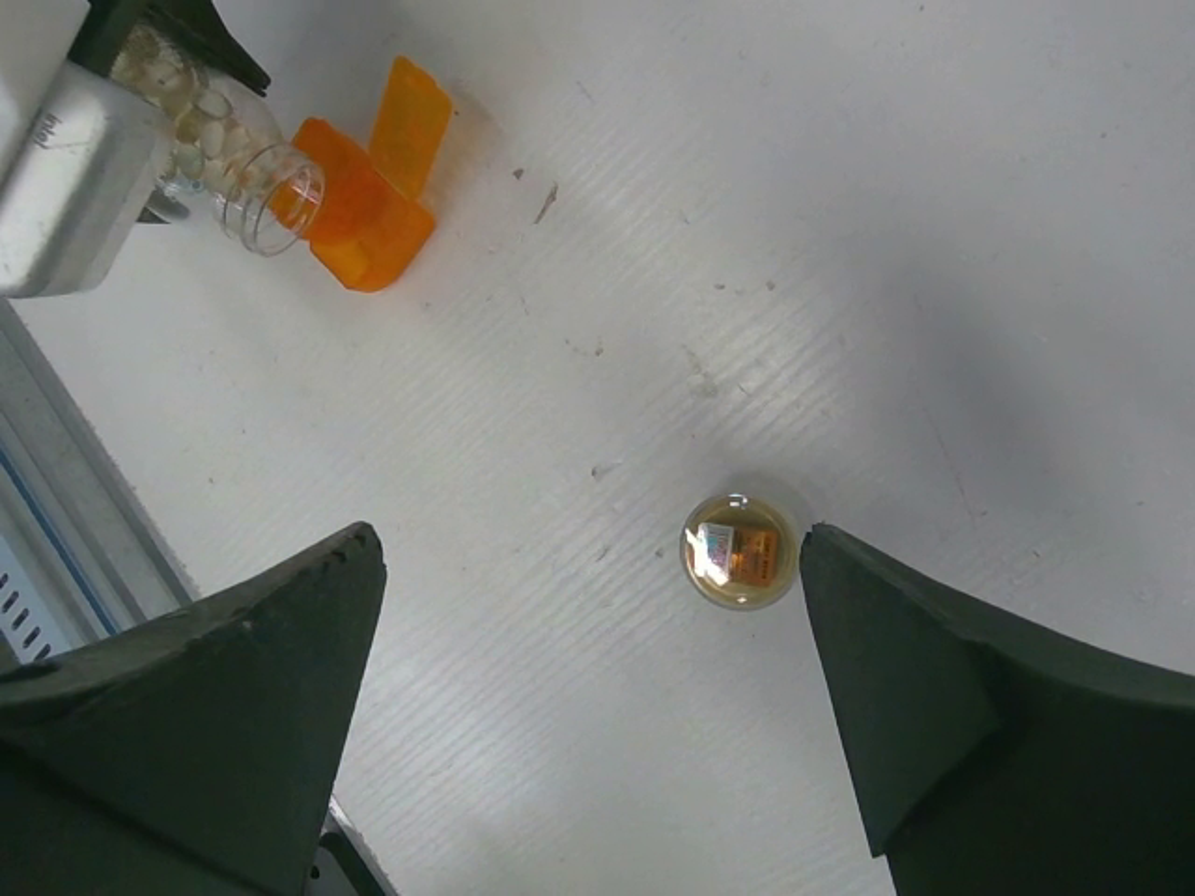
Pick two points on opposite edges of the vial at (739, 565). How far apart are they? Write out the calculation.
True span ≈ 3.7 cm
Edges: (739, 495), (739, 609)
Span in pixels = 609 - 495 = 114 px
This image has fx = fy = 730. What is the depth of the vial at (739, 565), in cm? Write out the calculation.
Distance = focal length * true span / span in pixels = 730 * 3.7 / 114 = 23.7 cm
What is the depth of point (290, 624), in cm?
10.3
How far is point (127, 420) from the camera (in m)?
0.33
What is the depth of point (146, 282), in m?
0.32
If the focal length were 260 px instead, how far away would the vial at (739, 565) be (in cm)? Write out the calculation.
Distance = focal length * true span / span in pixels = 260 * 3.7 / 114 = 8.4 cm
